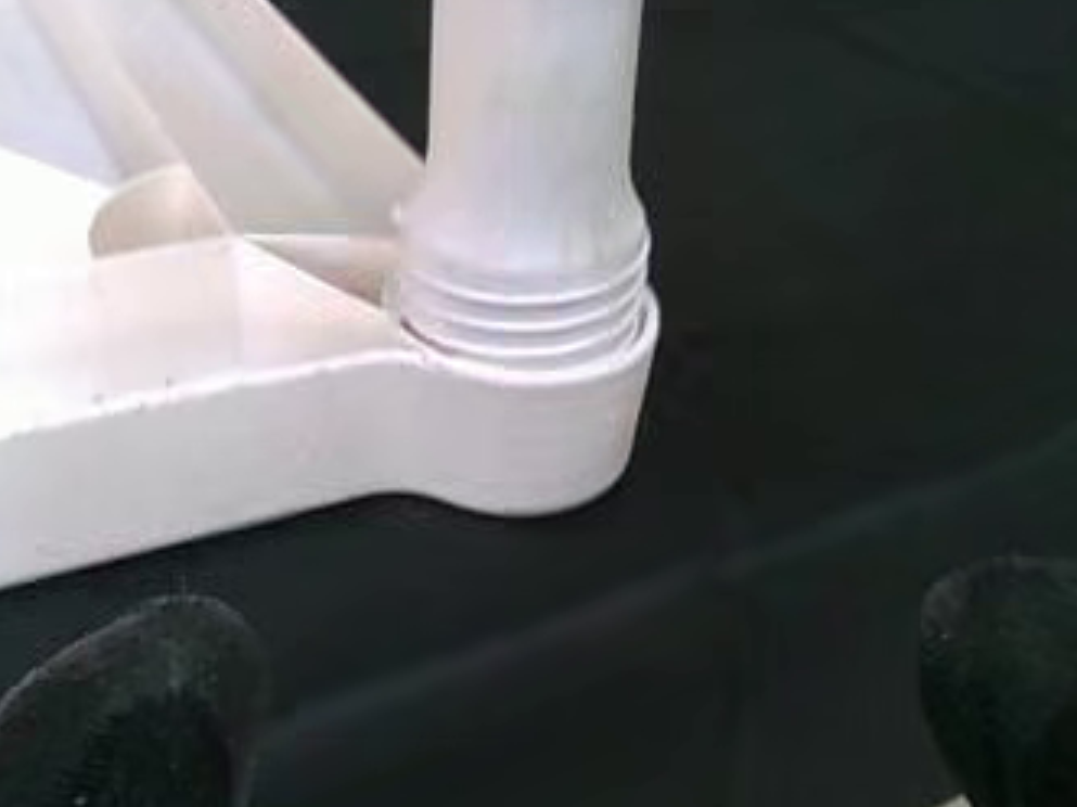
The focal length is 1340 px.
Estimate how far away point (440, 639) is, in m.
0.233
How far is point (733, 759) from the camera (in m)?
0.274
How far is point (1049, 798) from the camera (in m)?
0.083
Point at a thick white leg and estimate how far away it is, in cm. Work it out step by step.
Position in the image: (522, 274)
Opposite edges: (434, 57), (636, 63)
Span in pixels = √((636 − 434)² + (63 − 57)²) = 202 px
Real span ≈ 3.4 cm
Distance = focal length × real span / span in pixels = 1340 × 3.4 / 202 = 22.6 cm
